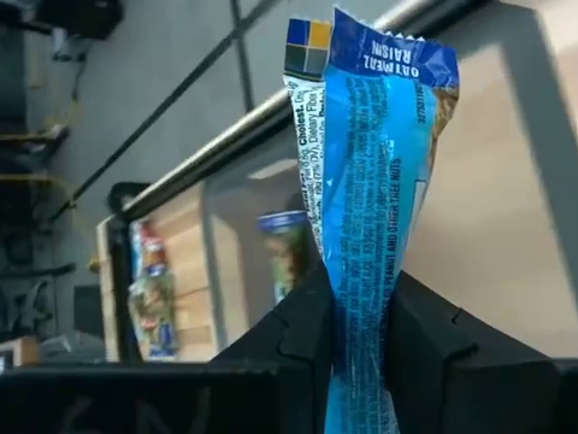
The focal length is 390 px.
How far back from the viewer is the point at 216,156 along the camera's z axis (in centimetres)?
48.0

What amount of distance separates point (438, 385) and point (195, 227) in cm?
49.8

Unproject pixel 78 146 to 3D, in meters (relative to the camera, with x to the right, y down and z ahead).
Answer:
(-1.974, -0.668, 3.887)

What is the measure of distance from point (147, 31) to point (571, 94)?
3.05 metres

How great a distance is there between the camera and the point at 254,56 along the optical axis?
1.86 m

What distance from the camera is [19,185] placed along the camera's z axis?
14.339 feet

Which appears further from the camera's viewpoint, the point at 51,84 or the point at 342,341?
the point at 51,84

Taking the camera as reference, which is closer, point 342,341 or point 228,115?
point 342,341

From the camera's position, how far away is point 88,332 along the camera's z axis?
1984mm

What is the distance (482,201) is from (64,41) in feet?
14.72

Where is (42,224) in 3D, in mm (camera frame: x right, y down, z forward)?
(-2803, 88, 4745)

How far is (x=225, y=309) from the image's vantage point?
483 millimetres

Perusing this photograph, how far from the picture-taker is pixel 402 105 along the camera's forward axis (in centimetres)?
8.1

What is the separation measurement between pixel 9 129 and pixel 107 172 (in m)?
1.98

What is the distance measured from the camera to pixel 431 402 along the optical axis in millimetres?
67

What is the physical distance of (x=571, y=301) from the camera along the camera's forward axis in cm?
21.4

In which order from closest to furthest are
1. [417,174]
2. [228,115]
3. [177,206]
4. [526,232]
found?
[417,174] → [526,232] → [177,206] → [228,115]

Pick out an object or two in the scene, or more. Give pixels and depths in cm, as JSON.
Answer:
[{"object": "blue oatmeal raisin bar", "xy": [371, 192], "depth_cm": 8.1}]
